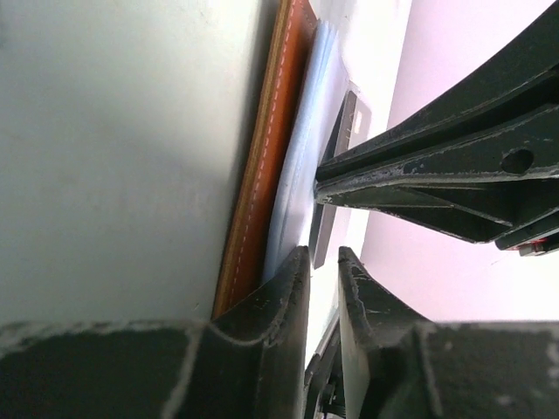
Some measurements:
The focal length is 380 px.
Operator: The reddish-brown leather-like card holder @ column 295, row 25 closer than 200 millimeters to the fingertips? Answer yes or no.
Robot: Yes
